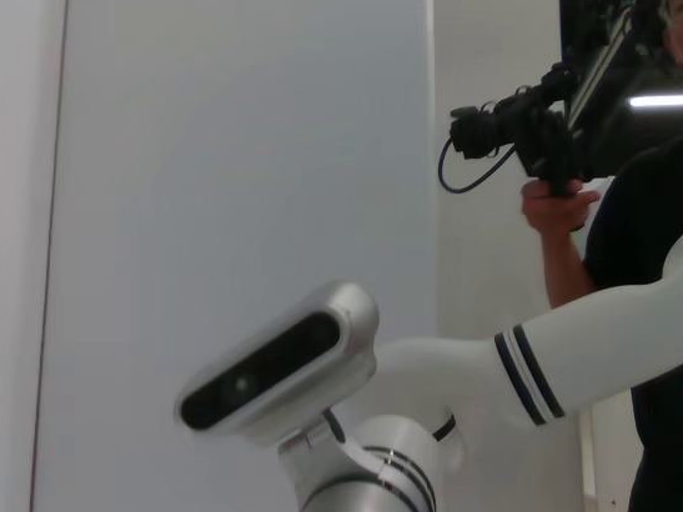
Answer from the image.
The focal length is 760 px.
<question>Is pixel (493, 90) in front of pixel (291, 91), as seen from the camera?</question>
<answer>no</answer>
